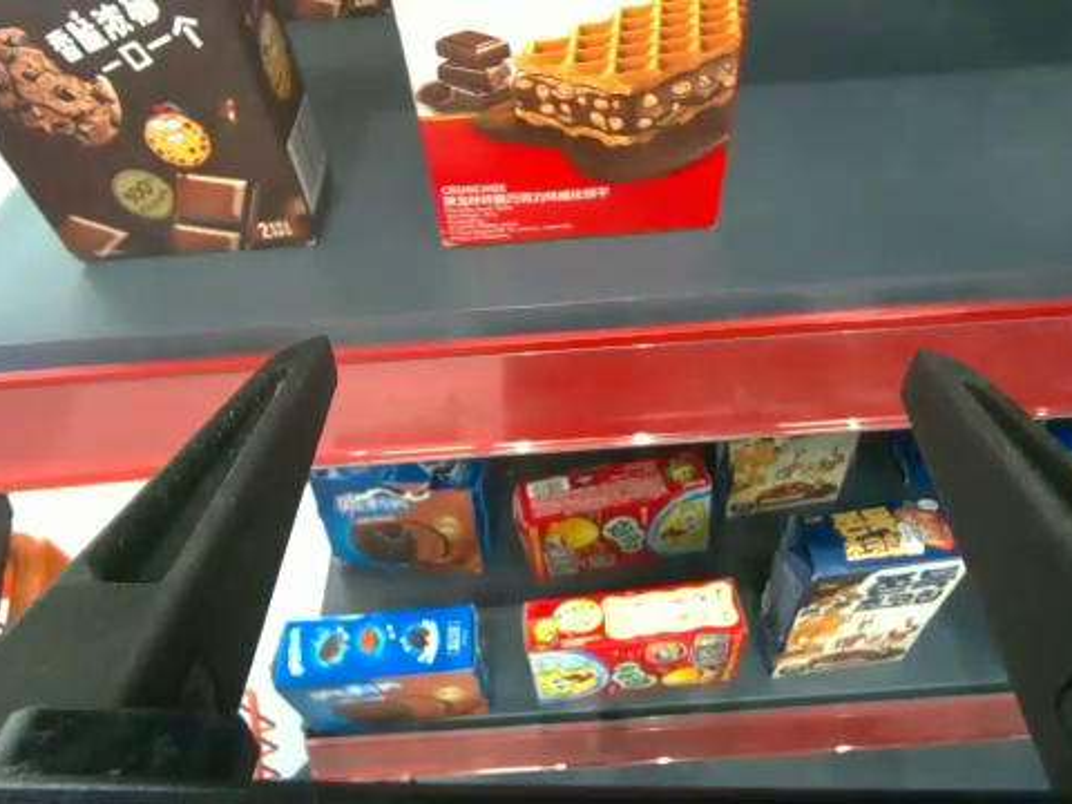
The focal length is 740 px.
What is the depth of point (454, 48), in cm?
21.2
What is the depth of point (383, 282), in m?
0.24
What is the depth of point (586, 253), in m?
0.25
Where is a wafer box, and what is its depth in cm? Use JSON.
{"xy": [570, 112], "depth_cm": 22.8}
